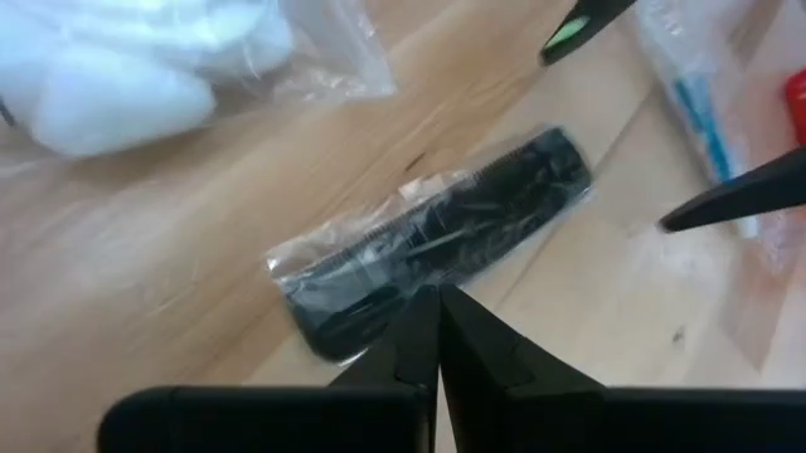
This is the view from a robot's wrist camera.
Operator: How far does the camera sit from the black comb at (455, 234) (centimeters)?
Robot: Maybe 13.5 cm.
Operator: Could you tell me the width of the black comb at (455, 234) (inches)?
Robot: The black comb at (455, 234): about 1.1 in.
